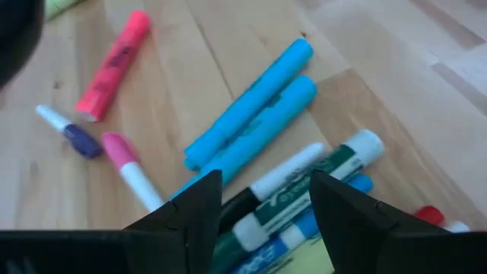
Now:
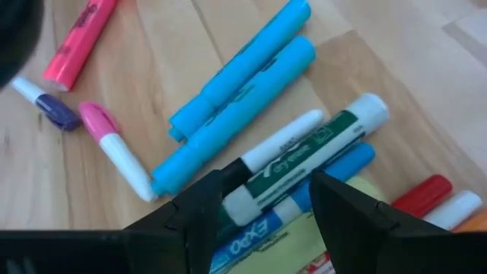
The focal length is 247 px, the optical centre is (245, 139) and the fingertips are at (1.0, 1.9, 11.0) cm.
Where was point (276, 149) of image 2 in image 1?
[282, 179]
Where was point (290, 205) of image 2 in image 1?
[295, 232]
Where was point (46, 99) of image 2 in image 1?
[72, 129]
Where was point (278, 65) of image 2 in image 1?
[283, 101]
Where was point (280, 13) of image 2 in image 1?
[284, 54]
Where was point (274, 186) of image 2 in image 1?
[280, 214]
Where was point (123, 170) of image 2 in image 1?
[141, 195]
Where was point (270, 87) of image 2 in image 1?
[276, 122]
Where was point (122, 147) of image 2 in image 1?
[141, 174]
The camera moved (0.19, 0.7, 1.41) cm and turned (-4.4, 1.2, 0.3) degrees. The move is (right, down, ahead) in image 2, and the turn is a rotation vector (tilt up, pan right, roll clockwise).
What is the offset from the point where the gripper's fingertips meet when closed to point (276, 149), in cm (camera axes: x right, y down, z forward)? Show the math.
In image 1: (282, 179)
Lens distortion: small, but there's too little parallax to triangulate reliably
Estimated depth ≈ 13.0 cm
Right of the camera = (x - centre x) · depth / focal length = (276 - 245) · 13.0 / 247 = 1.6 cm
Down from the camera = (y - centre y) · depth / focal length = (149 - 139) · 13.0 / 247 = 0.5 cm
From the fingertips = (right, down, depth) - fingertips = (1.6, 0.5, 13.0) - (1.0, 1.9, 11.0) = (0.6, -1.4, 2.0) cm
Would closing now pinch that exact spot? no
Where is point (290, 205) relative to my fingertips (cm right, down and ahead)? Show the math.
In image 1: (295, 232)
Lens distortion: small
With the camera's turn undone = (295, 232) rotated by (4.4, -1.2, -0.3) degrees = (289, 210)
Parallax in y = 210 - 205 = 5 px, too small to triangulate
Estimated depth ≈ 11.7 cm
Right of the camera = (x - centre x) · depth / focal length = (290 - 245) · 11.7 / 247 = 2.1 cm
Down from the camera = (y - centre y) · depth / focal length = (205 - 139) · 11.7 / 247 = 3.1 cm
From the fingertips = (right, down, depth) - fingertips = (2.1, 3.1, 11.7) - (1.0, 1.9, 11.0) = (1.1, 1.2, 0.7) cm
Would closing now pinch that exact spot? maybe
